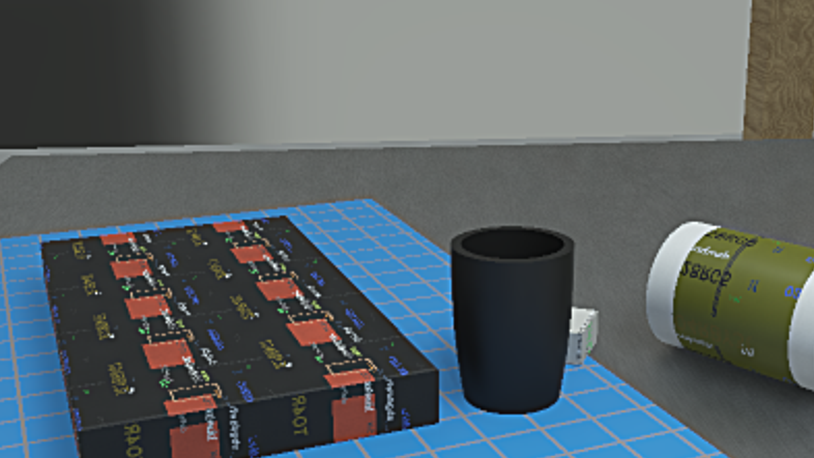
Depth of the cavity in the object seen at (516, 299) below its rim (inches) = 2.4
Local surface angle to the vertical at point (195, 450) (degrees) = 0
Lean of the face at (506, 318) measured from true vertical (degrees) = 2
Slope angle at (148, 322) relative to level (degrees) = 0
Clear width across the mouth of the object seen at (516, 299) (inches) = 1.7
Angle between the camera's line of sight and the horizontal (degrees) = 16
